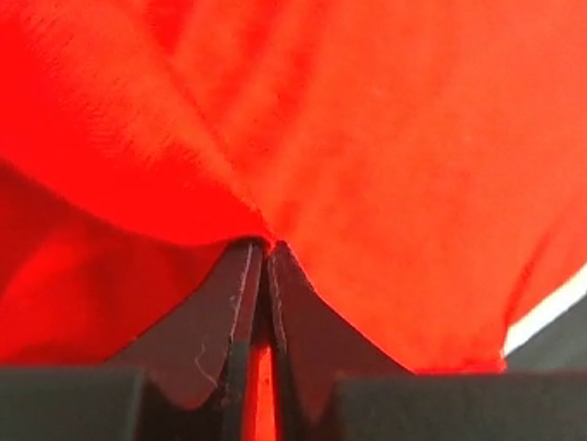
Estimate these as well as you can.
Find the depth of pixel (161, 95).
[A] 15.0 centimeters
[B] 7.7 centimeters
A
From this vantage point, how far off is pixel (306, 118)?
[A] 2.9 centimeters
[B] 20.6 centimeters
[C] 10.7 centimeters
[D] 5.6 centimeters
B
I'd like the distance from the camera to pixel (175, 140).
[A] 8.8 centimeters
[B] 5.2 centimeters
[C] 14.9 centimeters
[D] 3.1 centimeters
C
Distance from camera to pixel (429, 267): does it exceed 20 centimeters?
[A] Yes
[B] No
A
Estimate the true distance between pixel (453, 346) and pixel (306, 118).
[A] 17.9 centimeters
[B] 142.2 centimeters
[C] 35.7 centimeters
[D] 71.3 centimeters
A
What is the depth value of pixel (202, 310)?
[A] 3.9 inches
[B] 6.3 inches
A
